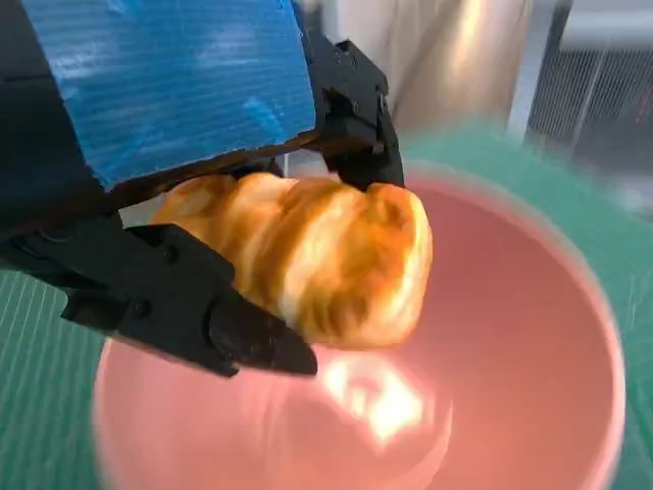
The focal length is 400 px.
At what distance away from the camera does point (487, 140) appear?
0.415 metres

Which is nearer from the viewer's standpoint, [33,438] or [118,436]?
[118,436]

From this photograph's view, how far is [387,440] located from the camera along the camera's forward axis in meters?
0.205

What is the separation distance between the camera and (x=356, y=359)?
0.790 feet

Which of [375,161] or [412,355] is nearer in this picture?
[375,161]

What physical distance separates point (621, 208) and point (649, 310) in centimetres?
10.6

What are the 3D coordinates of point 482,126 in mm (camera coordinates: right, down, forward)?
(172, -133, 438)

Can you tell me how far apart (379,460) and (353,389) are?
0.040 meters

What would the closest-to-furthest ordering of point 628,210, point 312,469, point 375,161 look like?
point 375,161
point 312,469
point 628,210

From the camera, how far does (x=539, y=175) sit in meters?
0.361

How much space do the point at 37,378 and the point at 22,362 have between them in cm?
2.2

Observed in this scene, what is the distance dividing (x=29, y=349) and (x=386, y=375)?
0.835ft

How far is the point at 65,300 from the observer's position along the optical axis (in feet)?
1.040

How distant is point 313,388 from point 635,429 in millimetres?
166

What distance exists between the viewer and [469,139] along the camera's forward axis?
0.419 m

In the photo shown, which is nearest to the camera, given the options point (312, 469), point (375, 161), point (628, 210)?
point (375, 161)

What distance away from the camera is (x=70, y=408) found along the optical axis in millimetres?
248

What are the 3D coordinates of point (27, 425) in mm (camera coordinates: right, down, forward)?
(-183, 109, 243)

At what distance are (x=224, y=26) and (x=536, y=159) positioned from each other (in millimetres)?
388

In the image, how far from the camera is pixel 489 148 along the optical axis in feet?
1.323

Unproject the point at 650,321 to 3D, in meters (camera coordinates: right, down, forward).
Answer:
(0.199, 0.045, 0.243)

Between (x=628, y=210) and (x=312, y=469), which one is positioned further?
(x=628, y=210)

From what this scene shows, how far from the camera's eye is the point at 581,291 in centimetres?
15.6
